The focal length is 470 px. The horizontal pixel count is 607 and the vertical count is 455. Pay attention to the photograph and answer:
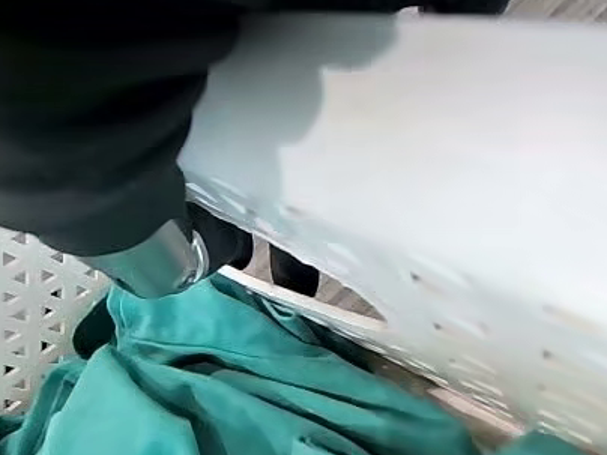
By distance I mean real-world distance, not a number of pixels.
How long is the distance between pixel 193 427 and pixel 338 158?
0.385 feet

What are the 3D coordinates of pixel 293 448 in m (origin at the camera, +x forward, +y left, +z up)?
(0.127, 0.003, -0.061)

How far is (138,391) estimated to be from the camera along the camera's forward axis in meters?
0.148

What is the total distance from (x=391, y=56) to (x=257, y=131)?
0.020 meters

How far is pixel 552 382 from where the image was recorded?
0.070m

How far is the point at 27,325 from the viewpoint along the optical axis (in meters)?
0.211

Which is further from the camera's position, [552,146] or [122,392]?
[122,392]

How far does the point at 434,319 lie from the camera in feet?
0.241

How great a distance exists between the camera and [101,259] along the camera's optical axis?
0.274 ft

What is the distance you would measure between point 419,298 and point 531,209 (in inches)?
0.95

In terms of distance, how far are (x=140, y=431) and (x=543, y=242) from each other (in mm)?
133

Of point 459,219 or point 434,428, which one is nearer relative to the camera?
point 459,219

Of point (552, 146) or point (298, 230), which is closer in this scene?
point (552, 146)

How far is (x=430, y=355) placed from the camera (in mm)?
97

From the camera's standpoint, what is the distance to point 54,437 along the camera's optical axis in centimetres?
15.1

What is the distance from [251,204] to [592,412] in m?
0.064

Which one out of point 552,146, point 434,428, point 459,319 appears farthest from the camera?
point 434,428

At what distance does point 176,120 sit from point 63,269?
0.599 ft

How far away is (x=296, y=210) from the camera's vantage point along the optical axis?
0.215 feet

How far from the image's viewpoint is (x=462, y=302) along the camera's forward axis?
62mm

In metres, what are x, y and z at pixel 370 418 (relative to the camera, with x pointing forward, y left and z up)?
(0.132, -0.019, -0.055)

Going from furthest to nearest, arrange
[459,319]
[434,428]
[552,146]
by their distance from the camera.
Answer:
[434,428] > [459,319] > [552,146]

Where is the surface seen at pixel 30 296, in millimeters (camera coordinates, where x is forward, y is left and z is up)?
(209, 121, -31)
